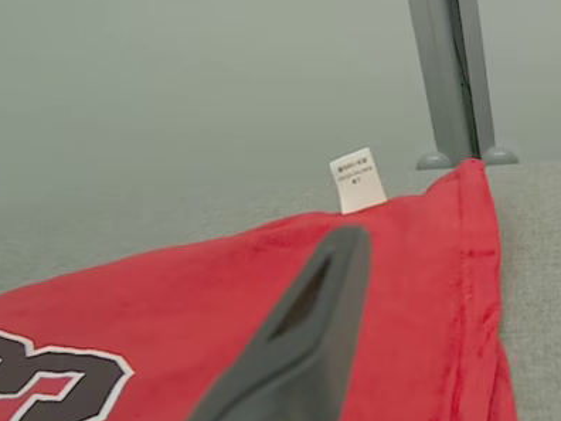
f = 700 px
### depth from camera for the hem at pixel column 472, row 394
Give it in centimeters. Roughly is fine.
Looks like 22 cm.

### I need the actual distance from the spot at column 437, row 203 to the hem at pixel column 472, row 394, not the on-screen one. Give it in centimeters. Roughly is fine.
Estimated: 12 cm.

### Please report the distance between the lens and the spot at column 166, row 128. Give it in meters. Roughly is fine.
Its depth is about 0.81 m.

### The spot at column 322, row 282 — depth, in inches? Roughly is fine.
That's 4 in.

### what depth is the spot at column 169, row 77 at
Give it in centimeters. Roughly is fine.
78 cm or so.

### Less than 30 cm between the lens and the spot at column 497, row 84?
no

